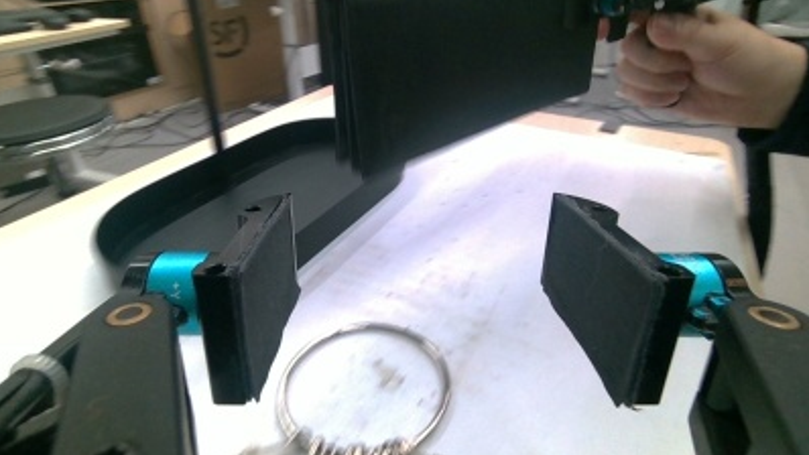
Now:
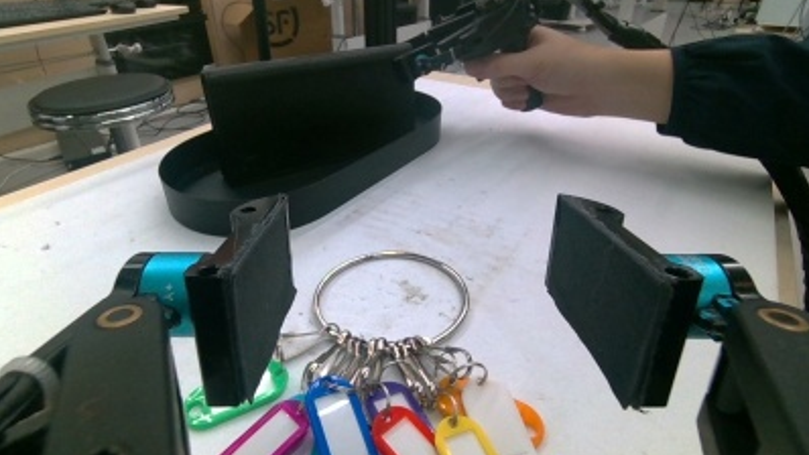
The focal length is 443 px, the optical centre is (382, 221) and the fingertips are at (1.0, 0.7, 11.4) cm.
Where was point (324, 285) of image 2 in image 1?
[289, 374]
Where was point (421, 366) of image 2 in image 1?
out of view
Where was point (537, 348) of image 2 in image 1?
[527, 439]
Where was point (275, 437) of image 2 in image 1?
out of view
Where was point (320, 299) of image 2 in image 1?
[286, 393]
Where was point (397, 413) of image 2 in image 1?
out of view
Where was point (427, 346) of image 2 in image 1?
[410, 452]
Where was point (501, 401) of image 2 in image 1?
out of view
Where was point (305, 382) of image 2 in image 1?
out of view
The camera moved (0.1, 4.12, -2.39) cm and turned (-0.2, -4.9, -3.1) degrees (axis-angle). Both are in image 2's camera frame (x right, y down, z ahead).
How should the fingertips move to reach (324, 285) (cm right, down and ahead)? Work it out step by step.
Match in image 1: (289, 374)
Lens distortion: small
Corrected for the turn = (289, 374) rotated by (0.2, 4.9, 3.1) degrees = (320, 366)
Parallax in y = 366 - 285 = 81 px
Pixels from centre = 366 - 221 = 145 px
Depth = (focal length × move down - pixels from centre × move ahead) / parallax = (443 × 4.12 - 145 × (-2.39)) / 81 = (1825.16 - (-346.55)) / 81 = 2171.71 / 81 = 26.8 cm
Right of the camera = (x - centre x) × depth / focal length = (324 - 382) × 26.8 / 443 = -3.5 cm
Down from the camera = (y - centre y) × depth / focal length = (285 - 221) × 26.8 / 443 = 3.9 cm
From the fingertips = (right, down, depth) - fingertips = (-3.5, 3.9, 26.8) - (1.0, 0.7, 11.4) = (-4.5, 3.2, 15.4) cm
Between the fingers? no
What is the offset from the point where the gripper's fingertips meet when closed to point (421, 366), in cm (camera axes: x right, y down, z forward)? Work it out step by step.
Match in image 1: out of view, so can't triangulate
Depth ≈ 20.9 cm
Right of the camera = (x - centre x) × depth / focal length = (421 - 382) × 20.9 / 443 = 1.8 cm
Down from the camera = (y - centre y) × depth / focal length = (366 - 221) × 20.9 / 443 = 6.8 cm
From the fingertips = (right, down, depth) - fingertips = (1.8, 6.8, 20.9) - (1.0, 0.7, 11.4) = (0.8, 6.1, 9.5) cm
Between the fingers? no
